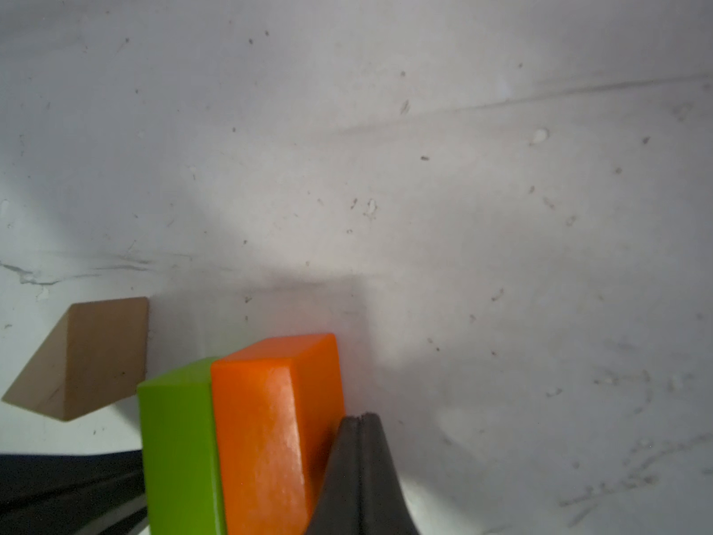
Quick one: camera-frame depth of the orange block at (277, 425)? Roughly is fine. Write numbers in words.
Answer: Eight centimetres.
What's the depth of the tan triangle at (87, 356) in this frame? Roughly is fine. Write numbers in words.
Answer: Eleven centimetres.
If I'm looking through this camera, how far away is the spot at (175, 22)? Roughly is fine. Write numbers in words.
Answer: Thirteen centimetres.
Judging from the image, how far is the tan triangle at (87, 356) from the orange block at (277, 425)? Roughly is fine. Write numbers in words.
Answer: Nine centimetres.
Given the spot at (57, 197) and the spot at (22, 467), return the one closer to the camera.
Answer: The spot at (22, 467).
